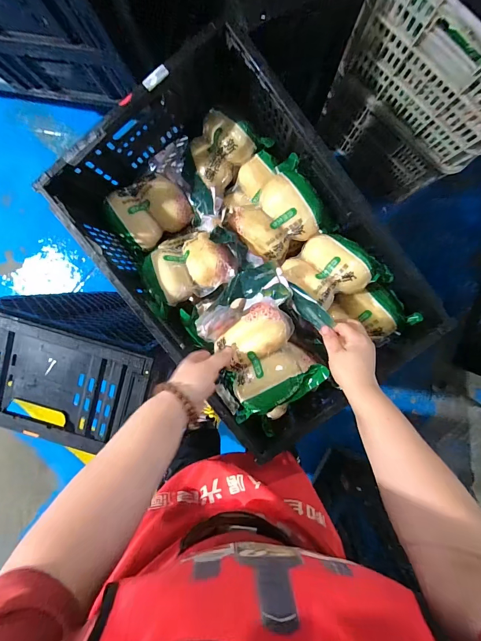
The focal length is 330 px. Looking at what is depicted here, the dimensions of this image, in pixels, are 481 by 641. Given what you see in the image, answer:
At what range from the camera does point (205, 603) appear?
0.228m

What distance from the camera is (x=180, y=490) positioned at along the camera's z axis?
25.16 inches

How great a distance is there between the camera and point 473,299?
1.177 m

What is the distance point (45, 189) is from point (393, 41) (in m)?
0.704

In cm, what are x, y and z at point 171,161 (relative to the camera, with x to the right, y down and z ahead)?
(-14.1, -32.5, 67.7)

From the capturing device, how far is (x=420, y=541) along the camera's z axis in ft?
1.109

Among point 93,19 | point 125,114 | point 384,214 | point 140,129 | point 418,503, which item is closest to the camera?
point 418,503

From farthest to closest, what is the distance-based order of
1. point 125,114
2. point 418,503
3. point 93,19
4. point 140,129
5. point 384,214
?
point 384,214, point 93,19, point 140,129, point 125,114, point 418,503

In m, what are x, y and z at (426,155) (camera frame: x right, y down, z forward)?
(0.471, -0.418, 0.838)

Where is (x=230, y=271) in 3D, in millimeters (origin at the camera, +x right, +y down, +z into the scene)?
(-17, -88, 599)

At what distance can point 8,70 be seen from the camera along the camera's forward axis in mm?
866

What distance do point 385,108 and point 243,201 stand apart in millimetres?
471

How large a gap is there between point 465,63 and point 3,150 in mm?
1392

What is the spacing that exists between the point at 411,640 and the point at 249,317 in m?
0.413

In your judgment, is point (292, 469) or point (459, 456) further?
point (459, 456)

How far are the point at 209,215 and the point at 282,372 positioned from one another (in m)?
0.341

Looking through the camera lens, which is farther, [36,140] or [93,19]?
[36,140]

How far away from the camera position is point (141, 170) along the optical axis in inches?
26.68

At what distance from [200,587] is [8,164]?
4.738 feet

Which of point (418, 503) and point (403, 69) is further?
point (403, 69)

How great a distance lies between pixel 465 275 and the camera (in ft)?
3.987

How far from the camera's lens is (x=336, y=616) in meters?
0.218

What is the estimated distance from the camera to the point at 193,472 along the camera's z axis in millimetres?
680
